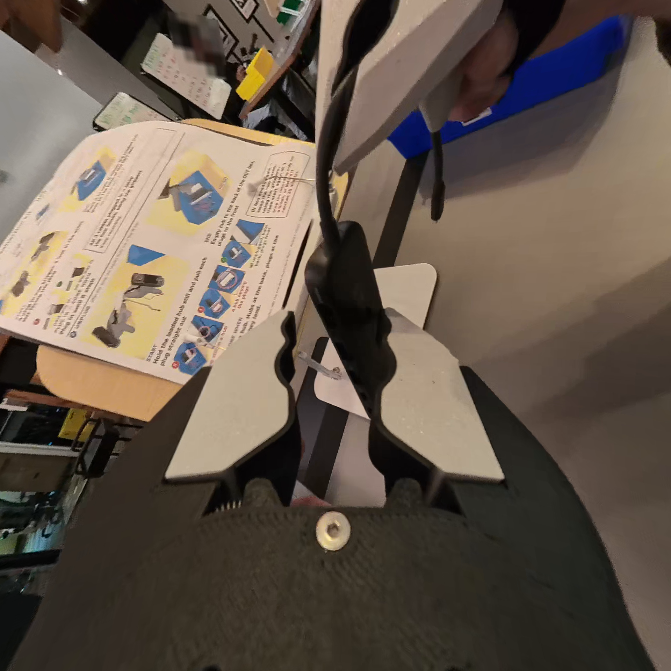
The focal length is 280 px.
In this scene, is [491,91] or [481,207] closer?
[491,91]

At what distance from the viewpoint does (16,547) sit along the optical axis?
431.5 cm

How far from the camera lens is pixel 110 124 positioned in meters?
1.055

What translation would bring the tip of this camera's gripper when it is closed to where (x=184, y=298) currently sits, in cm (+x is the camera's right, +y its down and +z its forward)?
(-15.0, -2.5, 13.6)

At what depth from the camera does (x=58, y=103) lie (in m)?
3.139

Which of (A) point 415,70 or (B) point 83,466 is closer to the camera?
(A) point 415,70

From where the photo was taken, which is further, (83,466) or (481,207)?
(83,466)

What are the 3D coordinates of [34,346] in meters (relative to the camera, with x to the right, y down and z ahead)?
(-1.147, 0.041, 1.071)

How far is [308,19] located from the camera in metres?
1.732

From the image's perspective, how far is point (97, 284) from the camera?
27.9 cm

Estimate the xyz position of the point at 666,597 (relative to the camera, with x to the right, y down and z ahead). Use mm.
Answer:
(205, 162, 175)

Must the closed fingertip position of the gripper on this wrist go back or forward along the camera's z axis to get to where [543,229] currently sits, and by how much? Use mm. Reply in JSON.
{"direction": "forward", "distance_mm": 163}

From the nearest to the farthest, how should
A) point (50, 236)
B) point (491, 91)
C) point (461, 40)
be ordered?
point (461, 40) < point (491, 91) < point (50, 236)

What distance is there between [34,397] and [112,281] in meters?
2.315

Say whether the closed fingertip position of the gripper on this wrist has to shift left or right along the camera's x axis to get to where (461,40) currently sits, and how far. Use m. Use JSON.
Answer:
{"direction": "right", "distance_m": 0.036}

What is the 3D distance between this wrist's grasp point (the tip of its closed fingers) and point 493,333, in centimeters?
23.3

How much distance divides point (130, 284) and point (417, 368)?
0.304m

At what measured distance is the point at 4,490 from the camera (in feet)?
13.337

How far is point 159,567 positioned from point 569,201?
41.5 cm

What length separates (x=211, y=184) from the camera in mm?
314

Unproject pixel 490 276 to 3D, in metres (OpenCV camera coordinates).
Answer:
(0.181, -0.069, 0.328)

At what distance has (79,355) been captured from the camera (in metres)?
0.262

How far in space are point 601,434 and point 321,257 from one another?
26.5 centimetres

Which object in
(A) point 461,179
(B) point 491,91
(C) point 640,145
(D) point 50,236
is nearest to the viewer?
(B) point 491,91

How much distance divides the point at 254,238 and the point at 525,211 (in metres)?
0.310

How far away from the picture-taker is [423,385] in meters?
0.084

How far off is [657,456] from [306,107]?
335.5cm
